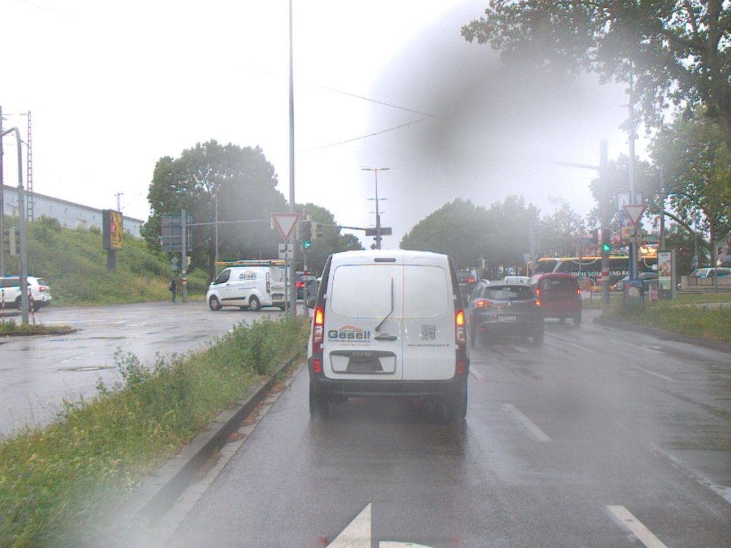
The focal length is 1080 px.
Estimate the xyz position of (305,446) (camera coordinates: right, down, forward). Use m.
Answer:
(-0.61, 1.68, 11.03)

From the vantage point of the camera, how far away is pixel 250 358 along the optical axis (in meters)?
12.9

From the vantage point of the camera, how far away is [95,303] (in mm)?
70603

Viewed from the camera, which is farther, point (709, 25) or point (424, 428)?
point (709, 25)

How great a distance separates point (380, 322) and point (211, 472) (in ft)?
10.1

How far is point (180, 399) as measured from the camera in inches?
392

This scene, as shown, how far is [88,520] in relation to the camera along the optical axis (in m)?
5.65

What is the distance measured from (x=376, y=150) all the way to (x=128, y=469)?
4.96 m

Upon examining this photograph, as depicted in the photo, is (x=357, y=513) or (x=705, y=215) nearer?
(x=357, y=513)

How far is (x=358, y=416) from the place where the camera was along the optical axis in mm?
11065

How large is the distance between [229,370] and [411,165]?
409 centimetres

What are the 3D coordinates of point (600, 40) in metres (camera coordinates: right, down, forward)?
(6.67, -6.32, 30.43)

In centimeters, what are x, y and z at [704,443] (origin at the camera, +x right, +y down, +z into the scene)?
(744, 355, 2350)

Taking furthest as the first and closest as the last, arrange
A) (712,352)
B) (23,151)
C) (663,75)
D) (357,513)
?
(23,151) → (663,75) → (712,352) → (357,513)

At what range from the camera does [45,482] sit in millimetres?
5999

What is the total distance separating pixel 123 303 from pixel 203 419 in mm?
65097

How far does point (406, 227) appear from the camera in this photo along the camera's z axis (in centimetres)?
1106

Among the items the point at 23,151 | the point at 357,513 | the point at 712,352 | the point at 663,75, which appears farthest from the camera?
the point at 23,151

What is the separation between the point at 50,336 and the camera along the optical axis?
108 ft

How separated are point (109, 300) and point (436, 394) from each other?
210ft

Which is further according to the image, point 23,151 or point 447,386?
point 23,151

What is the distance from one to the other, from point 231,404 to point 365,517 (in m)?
1.81

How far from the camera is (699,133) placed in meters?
23.6
